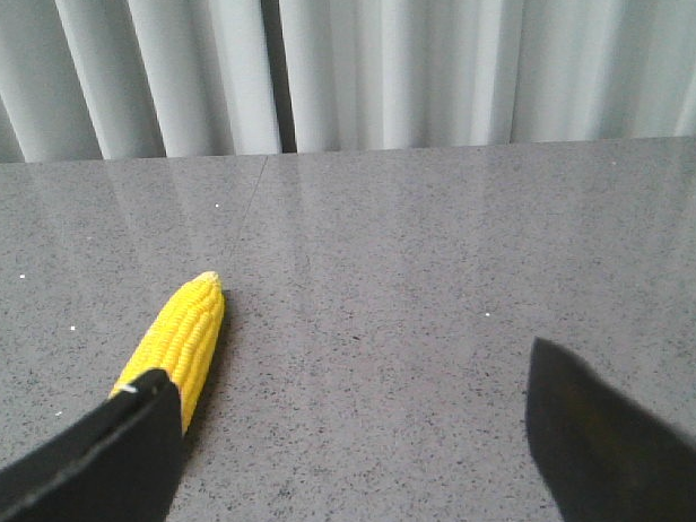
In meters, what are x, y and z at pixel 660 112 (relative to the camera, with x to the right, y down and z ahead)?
(0.393, -0.187, 0.705)

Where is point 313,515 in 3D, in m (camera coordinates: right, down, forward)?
(-0.019, 0.141, 0.313)

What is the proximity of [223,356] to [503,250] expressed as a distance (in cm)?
27.1

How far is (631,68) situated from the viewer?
681mm

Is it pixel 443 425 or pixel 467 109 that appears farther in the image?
pixel 467 109

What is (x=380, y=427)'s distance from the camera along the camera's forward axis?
0.360 metres

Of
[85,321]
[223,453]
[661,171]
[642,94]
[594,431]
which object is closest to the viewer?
[594,431]

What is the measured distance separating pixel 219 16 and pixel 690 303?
57.3 cm

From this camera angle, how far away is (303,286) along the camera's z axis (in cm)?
49.0

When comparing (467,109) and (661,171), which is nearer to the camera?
(661,171)

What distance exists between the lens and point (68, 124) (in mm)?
745

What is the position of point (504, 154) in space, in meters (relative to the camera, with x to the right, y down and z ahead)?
(0.196, -0.134, 0.696)

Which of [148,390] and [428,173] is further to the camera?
[428,173]

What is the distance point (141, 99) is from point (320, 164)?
10.04 inches

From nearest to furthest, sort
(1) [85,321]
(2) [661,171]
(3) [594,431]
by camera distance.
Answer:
(3) [594,431] → (1) [85,321] → (2) [661,171]

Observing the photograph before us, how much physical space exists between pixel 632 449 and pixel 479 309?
379mm

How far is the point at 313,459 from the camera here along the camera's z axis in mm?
343

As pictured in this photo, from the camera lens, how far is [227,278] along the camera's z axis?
0.506m

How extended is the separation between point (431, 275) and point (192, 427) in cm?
23.6

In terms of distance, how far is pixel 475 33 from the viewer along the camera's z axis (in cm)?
65.2

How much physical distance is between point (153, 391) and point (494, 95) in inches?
26.02

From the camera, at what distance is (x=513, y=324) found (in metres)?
0.434

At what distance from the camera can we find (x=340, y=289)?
48.4 centimetres
